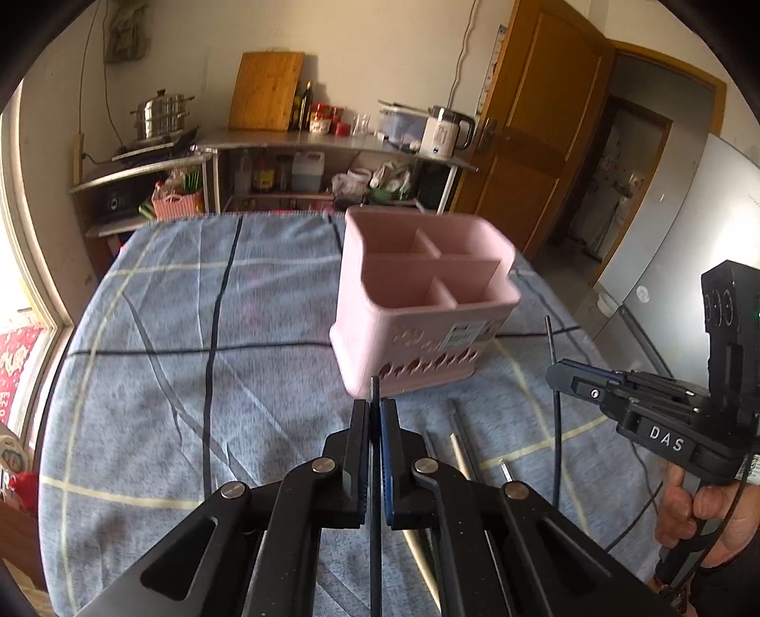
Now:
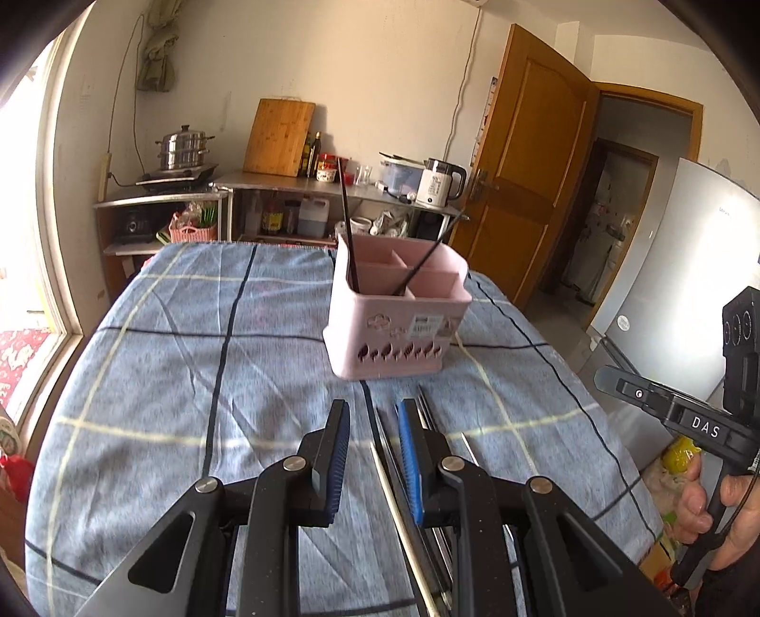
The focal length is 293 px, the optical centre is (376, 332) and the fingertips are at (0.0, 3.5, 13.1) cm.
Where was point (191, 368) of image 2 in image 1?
[173, 403]
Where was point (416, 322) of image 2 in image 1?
[453, 332]
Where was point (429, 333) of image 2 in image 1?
[466, 341]
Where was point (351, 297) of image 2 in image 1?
[372, 310]
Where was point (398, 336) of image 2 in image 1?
[430, 348]
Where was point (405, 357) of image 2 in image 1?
[435, 367]
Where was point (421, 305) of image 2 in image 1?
[461, 313]
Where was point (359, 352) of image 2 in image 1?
[380, 370]
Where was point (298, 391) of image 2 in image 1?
[306, 427]
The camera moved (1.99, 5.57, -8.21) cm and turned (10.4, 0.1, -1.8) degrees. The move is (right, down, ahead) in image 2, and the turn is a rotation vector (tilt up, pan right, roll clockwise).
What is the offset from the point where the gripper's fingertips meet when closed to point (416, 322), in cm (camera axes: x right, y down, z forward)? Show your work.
Match in image 1: (453, 332)
Lens distortion: small
With the camera's turn undone = (453, 332) rotated by (-10.4, -0.1, 1.8) degrees = (453, 388)
Disparity in y = 388 - 322 = 66 px
Pixels from centre = 388 - 332 = 56 px
Depth = (focal length * move down - pixels from centre * move ahead) / disparity = (293 * 5.57 - 56 * (-8.21)) / 66 = (1632.01 - (-459.76)) / 66 = 2091.77 / 66 = 31.7 cm
Right of the camera = (x - centre x) * depth / focal length = (416 - 376) * 31.7 / 293 = 4.3 cm
Down from the camera = (y - centre y) * depth / focal length = (322 - 332) * 31.7 / 293 = -1.1 cm
Offset = (right, down, depth) - fingertips = (4.3, -1.1, 31.7) - (0.0, 3.5, 13.1) = (4.3, -4.6, 18.6) cm
If I closed now, would that point be between the fingertips? no
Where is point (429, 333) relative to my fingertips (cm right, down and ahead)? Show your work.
Match in image 1: (466, 341)
Lens distortion: small
With the camera's turn undone = (466, 341) rotated by (-10.4, -0.1, 1.8) degrees = (466, 398)
Disparity in y = 398 - 333 = 65 px
Pixels from centre = 398 - 332 = 66 px
Depth = (focal length * move down - pixels from centre * move ahead) / disparity = (293 * 5.57 - 66 * (-8.21)) / 65 = (1632.01 - (-541.86)) / 65 = 2173.87 / 65 = 33.4 cm
Right of the camera = (x - centre x) * depth / focal length = (429 - 376) * 33.4 / 293 = 6.0 cm
Down from the camera = (y - centre y) * depth / focal length = (333 - 332) * 33.4 / 293 = 0.1 cm
Offset = (right, down, depth) - fingertips = (6.0, 0.1, 33.4) - (0.0, 3.5, 13.1) = (6.0, -3.4, 20.3) cm
If I closed now, would that point be between the fingertips? no
